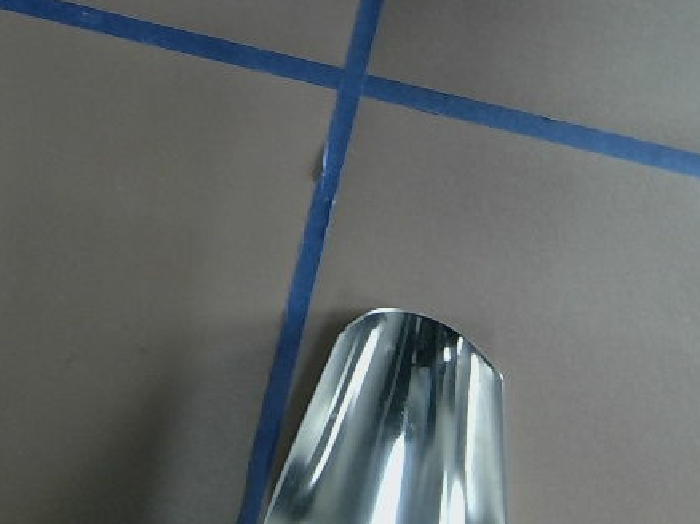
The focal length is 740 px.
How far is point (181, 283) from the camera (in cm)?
32.6
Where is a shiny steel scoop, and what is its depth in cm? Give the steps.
Position in the image: (368, 435)
Opposite edges: (299, 428), (502, 428)
Size in the image = 502 - 299 = 203 px
Real size: about 8.8 cm
Distance from the camera = focal length * real size / size in the image = 740 * 8.8 / 203 = 32.1 cm
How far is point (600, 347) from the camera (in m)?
0.324
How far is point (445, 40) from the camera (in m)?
0.327
